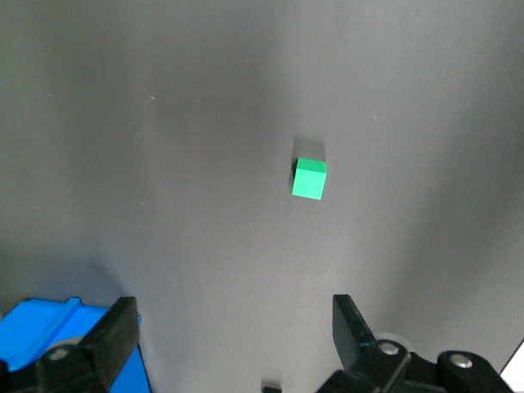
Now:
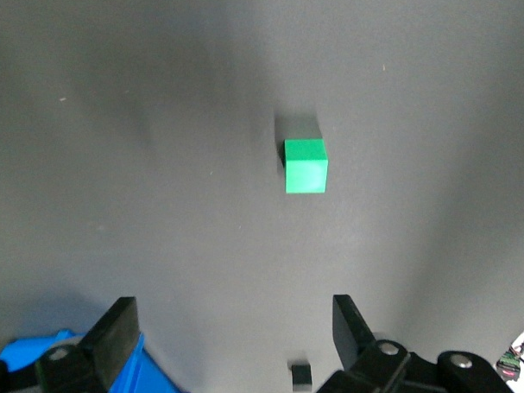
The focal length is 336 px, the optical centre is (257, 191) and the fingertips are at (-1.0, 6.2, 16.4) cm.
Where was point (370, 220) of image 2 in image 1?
[356, 230]
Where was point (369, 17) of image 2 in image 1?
[369, 81]
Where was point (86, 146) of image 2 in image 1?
[154, 134]
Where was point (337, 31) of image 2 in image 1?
[346, 87]
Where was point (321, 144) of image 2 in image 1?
[324, 164]
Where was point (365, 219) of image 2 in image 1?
[352, 229]
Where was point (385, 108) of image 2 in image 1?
[374, 146]
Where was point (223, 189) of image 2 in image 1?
[244, 188]
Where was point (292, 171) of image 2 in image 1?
[299, 178]
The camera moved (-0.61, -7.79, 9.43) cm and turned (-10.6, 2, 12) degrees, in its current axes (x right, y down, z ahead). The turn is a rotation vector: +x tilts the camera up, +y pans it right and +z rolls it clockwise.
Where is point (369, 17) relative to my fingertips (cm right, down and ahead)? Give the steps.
Match in image 1: (369, 81)
Lens distortion: small
Without the rotation = (369, 81) rotated by (10.6, -2, -12) degrees = (332, -13)
Disparity in x = 332 − 369 = -37 px
Pixels from centre = 332 − 257 = 75 px
Depth = (focal length × move right − pixels from centre × move ahead) / disparity = (336 × (-0.61) − 75 × 9.43) / (-37) = (-204.96 − 707.25) / (-37) = -912.21 / (-37) = 24.7 cm
Right of the camera = (x − centre x) × depth / focal length = (369 − 257) × 24.7 / 336 = 8.2 cm
Down from the camera = (y − centre y) × depth / focal length = (17 − 191) × 24.7 / 336 = -12.8 cm
Offset = (right, down, depth) − fingertips = (8.2, -12.8, 24.7) − (-1.0, 6.2, 16.4) = (9.2, -19.0, 8.3) cm
Between the fingers? no
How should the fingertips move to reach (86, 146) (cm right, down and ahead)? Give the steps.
Match in image 1: (154, 134)
Lens distortion: small
Without the rotation = (154, 134) rotated by (10.6, -2, -12) degrees = (119, 92)
Disparity in y = 92 − 146 = -54 px
Pixels from centre = 92 − 191 = -99 px
Depth = (focal length × move down − pixels from centre × move ahead) / disparity = (336 × (-7.79) − (-99) × 9.43) / (-54) = (-2617.44 − (-933.57)) / (-54) = -1683.87 / (-54) = 31.2 cm
Right of the camera = (x − centre x) × depth / focal length = (86 − 257) × 31.2 / 336 = -15.9 cm
Down from the camera = (y − centre y) × depth / focal length = (146 − 191) × 31.2 / 336 = -4.2 cm
Offset = (right, down, depth) − fingertips = (-15.9, -4.2, 31.2) − (-1.0, 6.2, 16.4) = (-14.9, -10.4, 14.8) cm
Between the fingers? no
